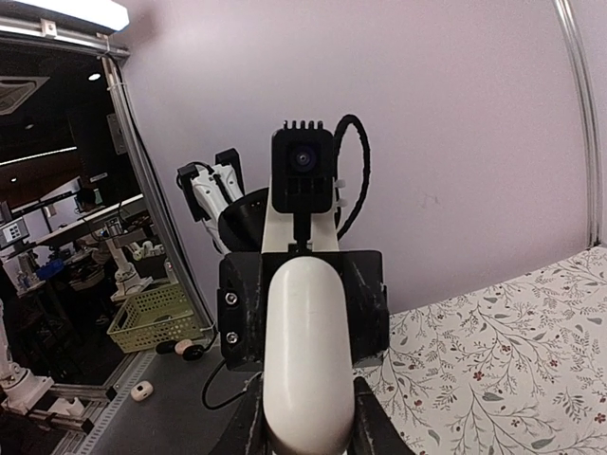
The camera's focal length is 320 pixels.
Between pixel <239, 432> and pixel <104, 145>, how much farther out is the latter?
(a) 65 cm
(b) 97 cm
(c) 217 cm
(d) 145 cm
(a) 65 cm
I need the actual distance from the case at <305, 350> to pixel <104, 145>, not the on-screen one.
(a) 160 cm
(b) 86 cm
(b) 86 cm
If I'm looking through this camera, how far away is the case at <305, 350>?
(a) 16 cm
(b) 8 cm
(b) 8 cm
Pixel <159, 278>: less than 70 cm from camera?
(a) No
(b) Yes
(a) No
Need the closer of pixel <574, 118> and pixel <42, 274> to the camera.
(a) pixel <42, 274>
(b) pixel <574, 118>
(b) pixel <574, 118>
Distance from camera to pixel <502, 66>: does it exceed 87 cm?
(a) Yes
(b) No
(b) No
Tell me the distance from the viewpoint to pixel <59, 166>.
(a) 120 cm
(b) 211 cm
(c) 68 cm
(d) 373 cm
(d) 373 cm
